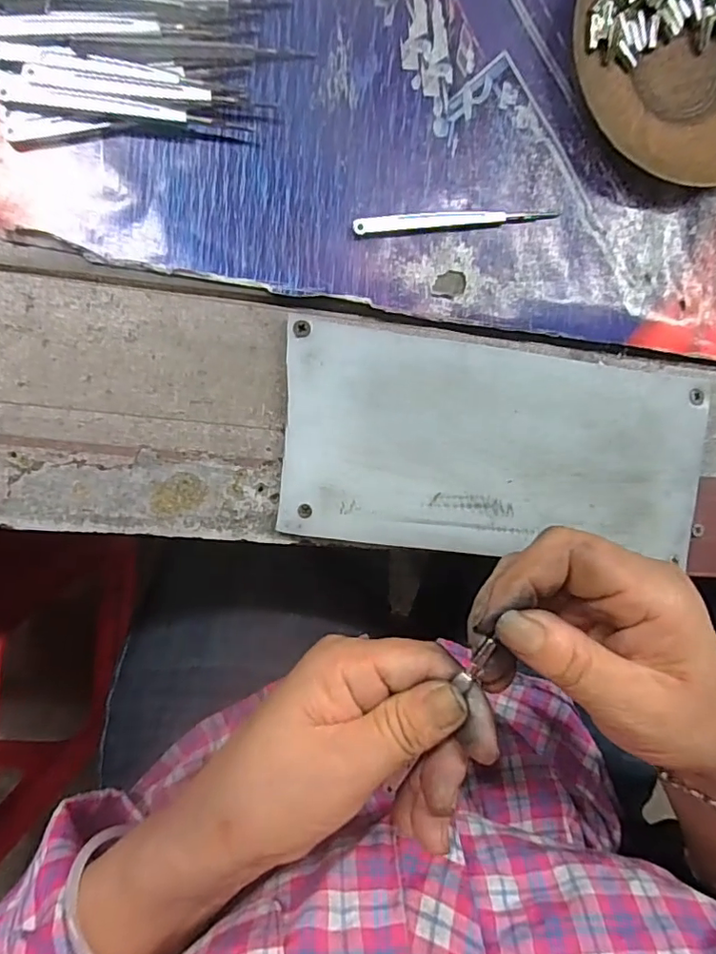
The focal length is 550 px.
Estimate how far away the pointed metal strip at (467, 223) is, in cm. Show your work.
Edge pixels: (351, 229), (557, 214)
Physical size ≈ 9.2 cm
Size in the image = √((557 − 351)² + (229 − 214)²) = 207 px
Depth = focal length × physical size / size in the image = 550 × 9.2 / 207 = 24.4 cm
